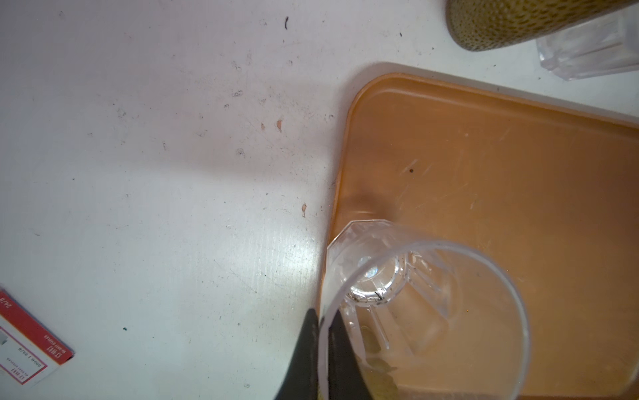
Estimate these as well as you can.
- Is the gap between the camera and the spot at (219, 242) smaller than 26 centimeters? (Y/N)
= Y
